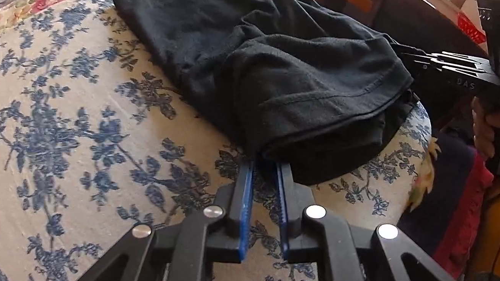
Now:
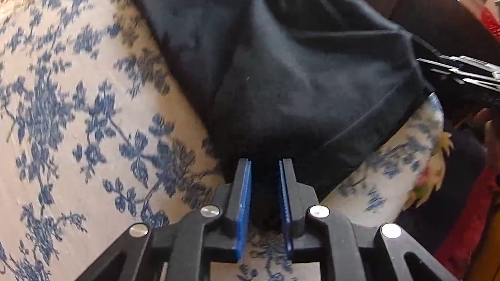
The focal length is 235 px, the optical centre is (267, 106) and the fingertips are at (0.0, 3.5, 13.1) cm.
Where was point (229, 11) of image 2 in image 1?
[225, 32]
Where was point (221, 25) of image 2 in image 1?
[219, 47]
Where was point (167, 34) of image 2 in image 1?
[167, 58]
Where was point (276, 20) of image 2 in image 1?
[271, 39]
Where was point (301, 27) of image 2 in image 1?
[294, 48]
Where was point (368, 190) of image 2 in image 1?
[372, 196]
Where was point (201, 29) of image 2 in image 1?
[200, 51]
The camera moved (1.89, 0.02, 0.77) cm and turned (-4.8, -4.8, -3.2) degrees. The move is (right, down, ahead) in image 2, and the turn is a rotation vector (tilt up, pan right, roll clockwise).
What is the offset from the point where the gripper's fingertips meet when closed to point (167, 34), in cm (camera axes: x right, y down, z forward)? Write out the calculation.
Same point in image 1: (167, 58)
Lens distortion: too large to triangulate
Depth ≈ 18.4 cm
Right of the camera ≈ -8.7 cm
Down from the camera ≈ -6.2 cm
Offset = (right, down, depth) - fingertips = (-8.7, -6.2, 18.4) - (0.0, 3.5, 13.1) = (-8.7, -9.7, 5.3) cm
Would closing now pinch that exact spot? no
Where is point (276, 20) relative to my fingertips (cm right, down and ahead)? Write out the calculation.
Same point in image 1: (271, 39)
Lens distortion: small
Corrected for the turn = (271, 39) rotated by (4.8, 4.8, 3.2) degrees = (296, 18)
Parallax in x = 296 - 276 = 20 px
Pixels from centre = 296 - 267 = 29 px
Depth = (focal length * move right - pixels from centre * move ahead) / parallax = (235 * 1.89 - 29 * 0.77) / 20 = (444.15 - 22.33) / 20 = 421.82 / 20 = 21.1 cm
Right of the camera ≈ 0.9 cm
Down from the camera ≈ -8.1 cm
Offset = (right, down, depth) - fingertips = (0.9, -8.1, 21.1) - (0.0, 3.5, 13.1) = (0.9, -11.6, 8.0) cm
Would closing now pinch that exact spot? no
